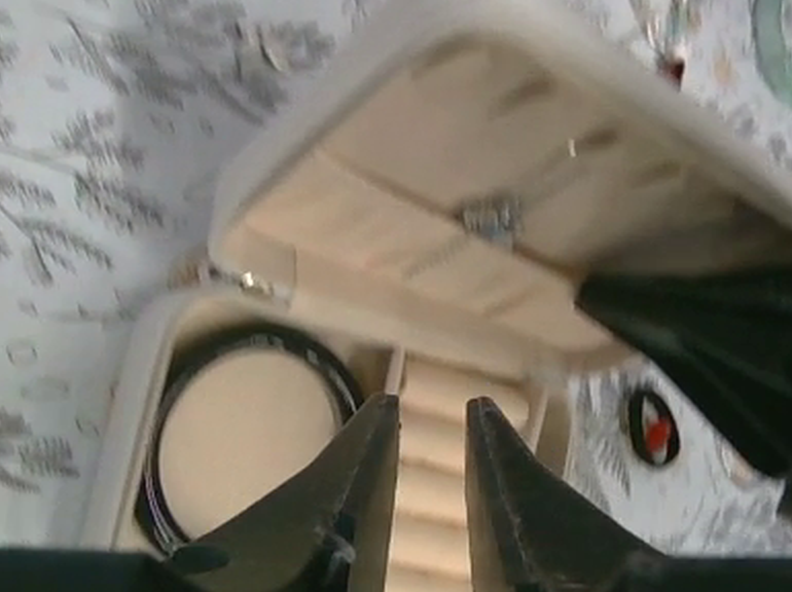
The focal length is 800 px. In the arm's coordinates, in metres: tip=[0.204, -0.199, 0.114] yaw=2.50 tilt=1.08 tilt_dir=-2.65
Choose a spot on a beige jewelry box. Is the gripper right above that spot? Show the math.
Beige jewelry box: at (480, 155)
Going straight down, the gripper lands at: (202, 394)
Offset right in the image ≈ 0.035 m
Offset up in the image ≈ 0.060 m
Image right, in the arm's axes = (cos(yaw), sin(yaw)) = (cos(2.50), sin(2.50)) = (-0.801, 0.598)
Image up, in the arm's axes = (-sin(yaw), cos(yaw)) = (-0.598, -0.801)
Move = offset right * image right + offset up * image up = 0.035 * (-0.801, 0.598) + 0.060 * (-0.598, -0.801) = (-0.064, -0.027) m
Target = tip + move = (0.204, -0.199) + (-0.064, -0.027) = (0.140, -0.226) m
Distance to move = sqrt((-0.064)^2 + (-0.027)^2) = 0.069 m
Lined up (within 0.02 m)? 0.069 >= 0.02, so no
